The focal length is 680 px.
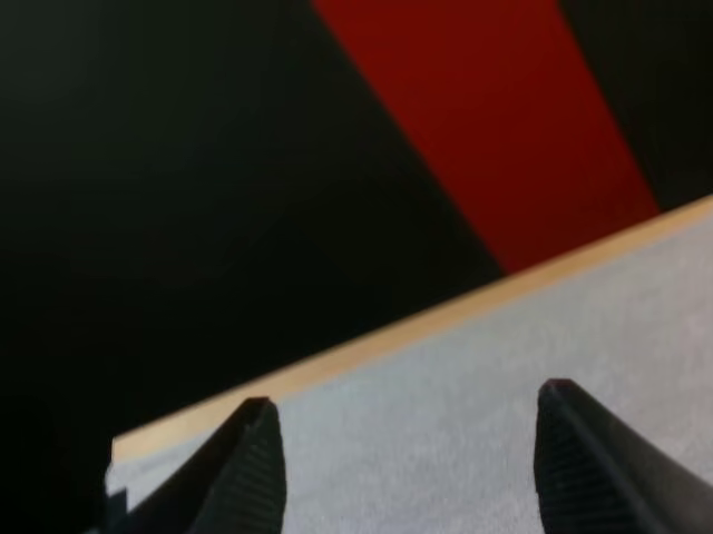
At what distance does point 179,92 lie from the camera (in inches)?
35.02

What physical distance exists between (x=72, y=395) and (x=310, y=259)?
1.464 ft

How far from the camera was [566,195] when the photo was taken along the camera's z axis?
3.854ft

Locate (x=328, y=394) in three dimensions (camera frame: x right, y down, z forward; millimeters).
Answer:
(-46, 122, 716)

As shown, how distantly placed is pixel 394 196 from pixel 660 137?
1.557 ft

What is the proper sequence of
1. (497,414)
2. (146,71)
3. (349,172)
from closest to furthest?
1. (497,414)
2. (146,71)
3. (349,172)

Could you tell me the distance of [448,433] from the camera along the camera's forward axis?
2.086ft

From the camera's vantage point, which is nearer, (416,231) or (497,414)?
(497,414)

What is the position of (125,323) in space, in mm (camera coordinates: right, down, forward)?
(-385, 69, 1064)

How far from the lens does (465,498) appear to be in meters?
0.577

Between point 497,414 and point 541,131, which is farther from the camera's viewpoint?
point 541,131

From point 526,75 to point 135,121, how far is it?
562 millimetres

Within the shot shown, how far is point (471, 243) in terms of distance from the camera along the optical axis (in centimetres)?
117.4

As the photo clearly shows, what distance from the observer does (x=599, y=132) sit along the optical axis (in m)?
1.119

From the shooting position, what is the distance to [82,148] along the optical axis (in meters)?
0.898

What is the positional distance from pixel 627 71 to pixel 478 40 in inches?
10.66

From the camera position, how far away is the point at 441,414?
2.150 feet

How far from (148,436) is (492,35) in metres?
0.697

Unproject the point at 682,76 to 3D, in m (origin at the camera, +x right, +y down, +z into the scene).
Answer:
(0.500, -0.328, 1.103)

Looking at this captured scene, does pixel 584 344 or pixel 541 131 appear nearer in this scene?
pixel 584 344

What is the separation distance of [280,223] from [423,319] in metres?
0.360

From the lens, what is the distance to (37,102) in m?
0.854

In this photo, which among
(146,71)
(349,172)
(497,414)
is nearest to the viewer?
(497,414)
